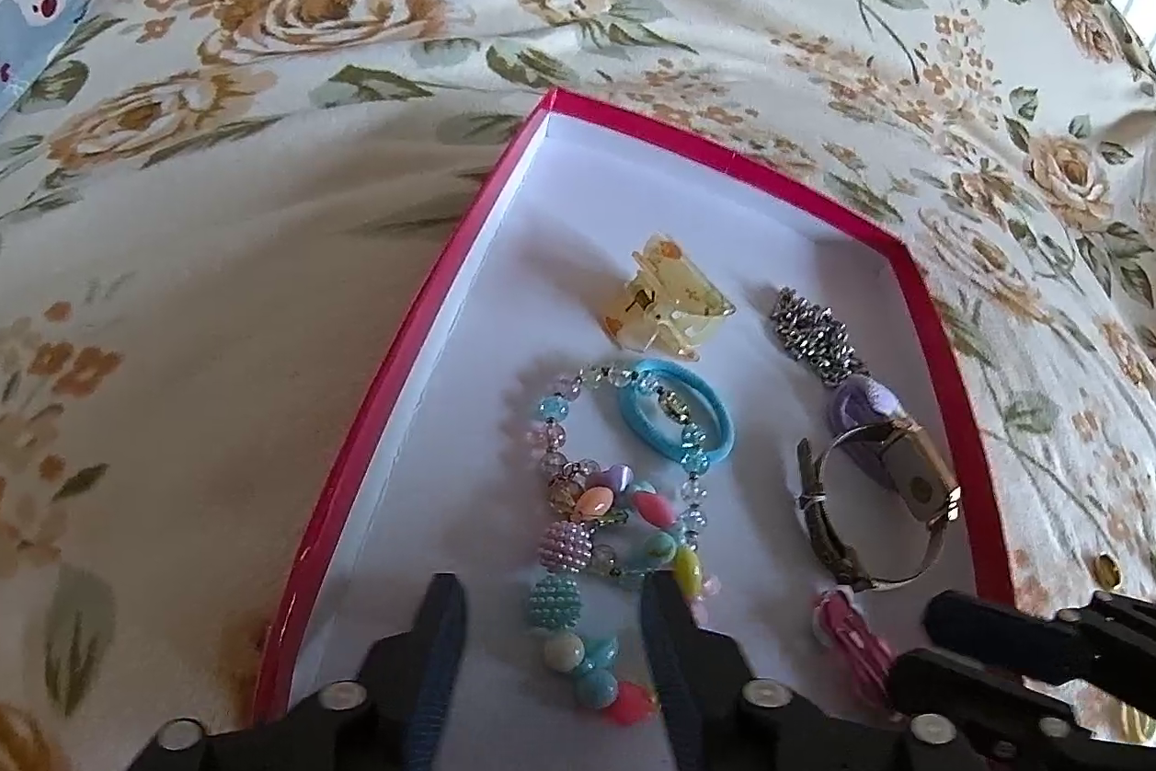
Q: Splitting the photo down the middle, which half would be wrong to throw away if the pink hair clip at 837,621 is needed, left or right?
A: right
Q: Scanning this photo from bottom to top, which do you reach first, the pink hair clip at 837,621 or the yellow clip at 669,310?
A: the pink hair clip
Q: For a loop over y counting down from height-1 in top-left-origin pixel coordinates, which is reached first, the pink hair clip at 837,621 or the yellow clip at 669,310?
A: the pink hair clip
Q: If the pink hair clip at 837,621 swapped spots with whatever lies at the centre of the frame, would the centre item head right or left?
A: right
